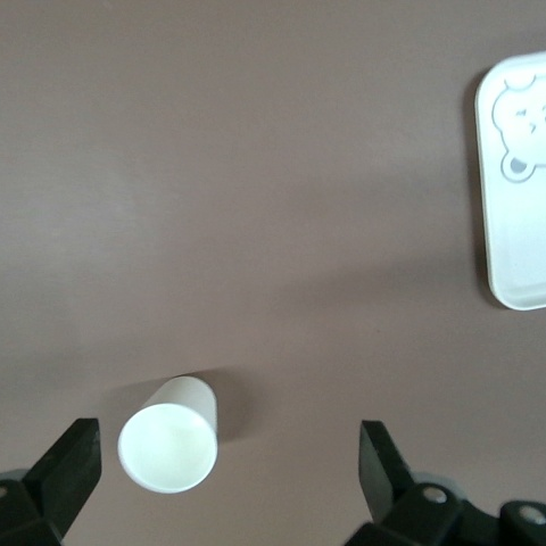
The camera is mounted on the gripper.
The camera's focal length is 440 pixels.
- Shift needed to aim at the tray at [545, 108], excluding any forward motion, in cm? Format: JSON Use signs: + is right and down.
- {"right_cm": 26.3, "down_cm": -19.1}
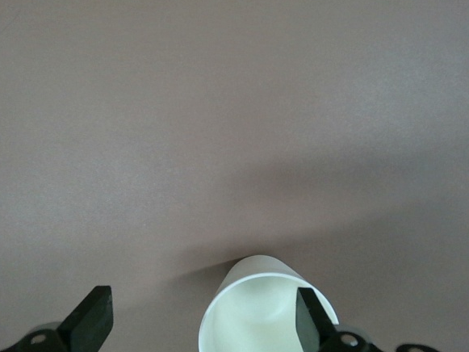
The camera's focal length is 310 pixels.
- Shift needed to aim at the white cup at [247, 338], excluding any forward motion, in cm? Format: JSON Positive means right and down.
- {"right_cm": 2.8, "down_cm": 5.6}
